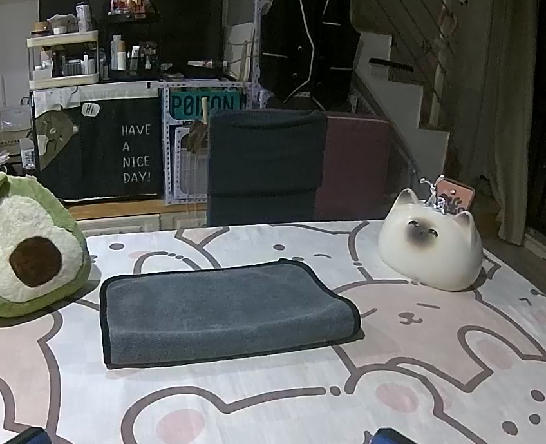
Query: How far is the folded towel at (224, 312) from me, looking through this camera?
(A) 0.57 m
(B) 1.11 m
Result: (A)
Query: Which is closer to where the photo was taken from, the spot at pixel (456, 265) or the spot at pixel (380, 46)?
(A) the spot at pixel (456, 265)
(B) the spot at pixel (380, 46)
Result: (A)
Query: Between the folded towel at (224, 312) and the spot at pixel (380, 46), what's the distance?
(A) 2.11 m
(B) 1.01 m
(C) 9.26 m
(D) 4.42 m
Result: (A)
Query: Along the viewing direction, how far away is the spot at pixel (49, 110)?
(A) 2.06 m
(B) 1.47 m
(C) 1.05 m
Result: (A)
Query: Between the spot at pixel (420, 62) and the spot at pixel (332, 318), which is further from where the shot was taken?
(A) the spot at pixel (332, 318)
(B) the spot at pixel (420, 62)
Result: (B)
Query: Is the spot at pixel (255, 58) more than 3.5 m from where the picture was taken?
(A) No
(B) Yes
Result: (A)
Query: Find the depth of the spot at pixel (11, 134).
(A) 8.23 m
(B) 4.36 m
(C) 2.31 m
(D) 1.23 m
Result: (C)
